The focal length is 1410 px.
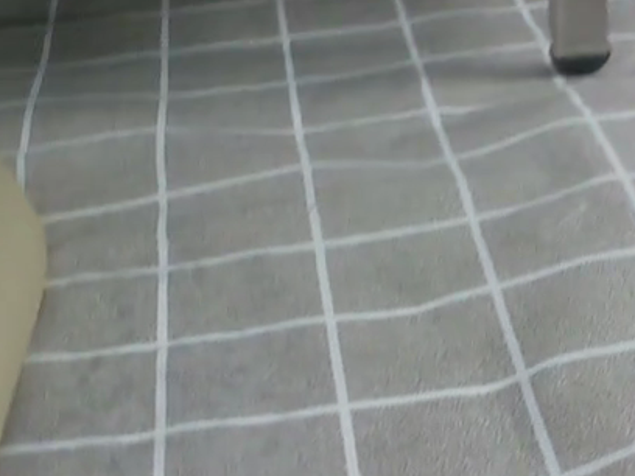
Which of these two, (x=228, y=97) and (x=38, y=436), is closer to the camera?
(x=38, y=436)

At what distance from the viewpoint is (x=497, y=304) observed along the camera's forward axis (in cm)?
40.1

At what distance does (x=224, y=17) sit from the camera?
23.30 inches

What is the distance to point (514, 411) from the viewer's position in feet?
1.185

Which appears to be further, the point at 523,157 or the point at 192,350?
the point at 523,157

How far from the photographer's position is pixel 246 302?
417 mm

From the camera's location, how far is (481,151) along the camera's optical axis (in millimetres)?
475

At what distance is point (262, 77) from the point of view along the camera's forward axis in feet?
1.783

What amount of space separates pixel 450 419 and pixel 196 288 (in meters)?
0.101

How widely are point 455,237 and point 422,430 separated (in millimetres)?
90

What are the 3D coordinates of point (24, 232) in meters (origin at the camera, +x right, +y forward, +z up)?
(-0.088, 0.426, 0.002)

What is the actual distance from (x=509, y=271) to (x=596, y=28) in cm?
13.7

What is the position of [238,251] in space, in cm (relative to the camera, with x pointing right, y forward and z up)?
(-2.5, 44.2, -0.4)

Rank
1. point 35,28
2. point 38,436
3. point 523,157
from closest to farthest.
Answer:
point 38,436, point 523,157, point 35,28

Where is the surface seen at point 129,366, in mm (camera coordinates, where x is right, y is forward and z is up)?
(-53, 398, -36)

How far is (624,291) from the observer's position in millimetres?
396

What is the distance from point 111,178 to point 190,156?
0.093ft

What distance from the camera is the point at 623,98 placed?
0.491 meters

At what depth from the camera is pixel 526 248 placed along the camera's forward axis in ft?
1.386

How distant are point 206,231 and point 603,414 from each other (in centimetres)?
15.3

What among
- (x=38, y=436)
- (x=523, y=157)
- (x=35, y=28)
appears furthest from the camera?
(x=35, y=28)

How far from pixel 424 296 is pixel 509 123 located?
103 millimetres
